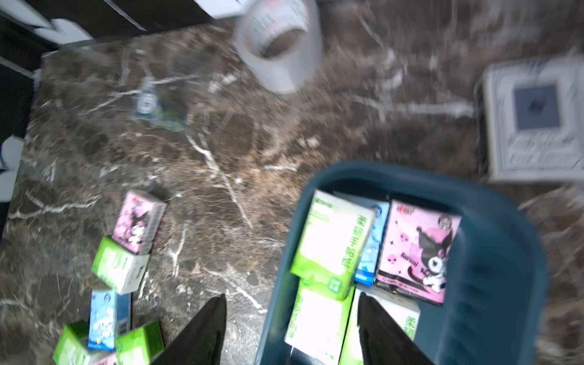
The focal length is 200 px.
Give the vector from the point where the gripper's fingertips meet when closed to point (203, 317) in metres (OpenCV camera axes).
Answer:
(-0.033, -0.005, -0.018)

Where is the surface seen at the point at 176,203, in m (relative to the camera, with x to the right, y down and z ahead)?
(-0.167, 0.023, 0.303)

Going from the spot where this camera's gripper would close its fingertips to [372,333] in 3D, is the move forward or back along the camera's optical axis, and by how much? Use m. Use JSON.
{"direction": "back", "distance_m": 0.018}

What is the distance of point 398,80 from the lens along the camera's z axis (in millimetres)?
227

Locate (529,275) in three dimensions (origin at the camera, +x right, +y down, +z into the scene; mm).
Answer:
(164, 56, 140)

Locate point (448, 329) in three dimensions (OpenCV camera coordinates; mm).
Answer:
(145, 121, 186)

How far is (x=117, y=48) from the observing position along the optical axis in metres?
0.389

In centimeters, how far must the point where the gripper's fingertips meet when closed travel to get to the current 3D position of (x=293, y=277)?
10.1

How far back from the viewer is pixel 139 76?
36.0cm

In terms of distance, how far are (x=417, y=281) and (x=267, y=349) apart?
14.0 cm

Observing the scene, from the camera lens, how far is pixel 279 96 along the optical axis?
0.270m

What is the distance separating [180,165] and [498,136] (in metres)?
0.371

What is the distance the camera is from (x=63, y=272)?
0.364 meters

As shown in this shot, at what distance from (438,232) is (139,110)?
37.0cm

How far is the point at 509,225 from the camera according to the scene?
0.146 meters

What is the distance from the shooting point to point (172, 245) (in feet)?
0.973

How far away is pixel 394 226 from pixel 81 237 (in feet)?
1.624

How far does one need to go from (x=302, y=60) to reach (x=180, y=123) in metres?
0.196

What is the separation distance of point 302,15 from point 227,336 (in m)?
0.378

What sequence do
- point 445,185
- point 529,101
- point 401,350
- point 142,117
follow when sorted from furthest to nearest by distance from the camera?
1. point 142,117
2. point 529,101
3. point 445,185
4. point 401,350

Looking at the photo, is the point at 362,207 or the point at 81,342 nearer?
the point at 362,207

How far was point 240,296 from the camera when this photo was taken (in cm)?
25.6

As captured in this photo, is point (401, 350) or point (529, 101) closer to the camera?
point (401, 350)

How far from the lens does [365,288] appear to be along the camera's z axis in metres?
0.188

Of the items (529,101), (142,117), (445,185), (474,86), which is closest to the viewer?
(445,185)

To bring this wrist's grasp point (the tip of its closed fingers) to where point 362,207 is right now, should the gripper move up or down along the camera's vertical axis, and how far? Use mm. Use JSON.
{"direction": "up", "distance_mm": 35}

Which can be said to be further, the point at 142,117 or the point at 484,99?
the point at 142,117
